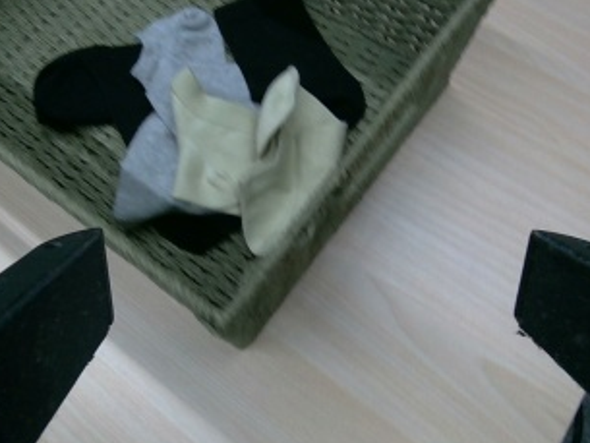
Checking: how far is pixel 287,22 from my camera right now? The range from the camera to pixel 287,22 is 13.5 inches.
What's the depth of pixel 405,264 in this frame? Relative to the camera, pixel 405,264 sits at a depth of 11.4 inches.
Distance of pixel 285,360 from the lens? Measured from the camera, pixel 285,360 is 10.6 inches away.
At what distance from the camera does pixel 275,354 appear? Along the camera's viewing axis, pixel 275,354 is 10.7 inches out.
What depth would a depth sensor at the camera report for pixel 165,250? From where the picture was taken, pixel 165,250 is about 11.4 inches away.
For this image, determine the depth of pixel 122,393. Pixel 122,393 appears at a camera distance of 10.4 inches.
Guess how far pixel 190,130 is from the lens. Pixel 190,130 is at a depth of 10.8 inches.
